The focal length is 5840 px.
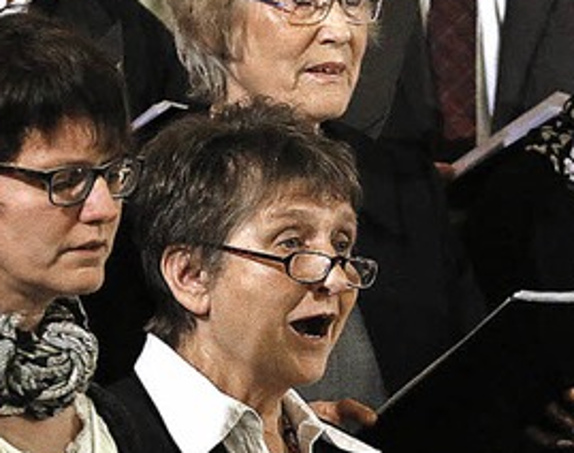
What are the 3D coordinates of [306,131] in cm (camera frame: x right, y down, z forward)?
(2, -12, 723)

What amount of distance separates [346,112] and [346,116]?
0.02 meters

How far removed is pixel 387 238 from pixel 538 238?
1.39ft

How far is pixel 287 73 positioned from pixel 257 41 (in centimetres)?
8

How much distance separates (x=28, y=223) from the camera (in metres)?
6.38

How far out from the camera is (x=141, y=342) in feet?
25.3

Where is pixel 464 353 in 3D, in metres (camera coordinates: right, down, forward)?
(0.21, 0.15, 7.04)

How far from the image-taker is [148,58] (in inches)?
357

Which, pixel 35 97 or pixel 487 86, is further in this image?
pixel 487 86

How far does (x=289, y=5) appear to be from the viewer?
812 cm

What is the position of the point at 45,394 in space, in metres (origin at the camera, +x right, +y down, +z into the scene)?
(-0.26, 0.18, 6.35)

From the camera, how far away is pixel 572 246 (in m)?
8.51

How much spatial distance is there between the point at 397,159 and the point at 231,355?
4.51 ft

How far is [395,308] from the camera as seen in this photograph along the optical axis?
8125mm

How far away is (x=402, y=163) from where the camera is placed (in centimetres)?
827

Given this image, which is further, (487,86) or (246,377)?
(487,86)

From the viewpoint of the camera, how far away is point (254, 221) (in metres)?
7.02

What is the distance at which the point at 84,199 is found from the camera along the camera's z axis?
21.1ft

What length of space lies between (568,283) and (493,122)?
134cm

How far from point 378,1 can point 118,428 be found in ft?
5.74
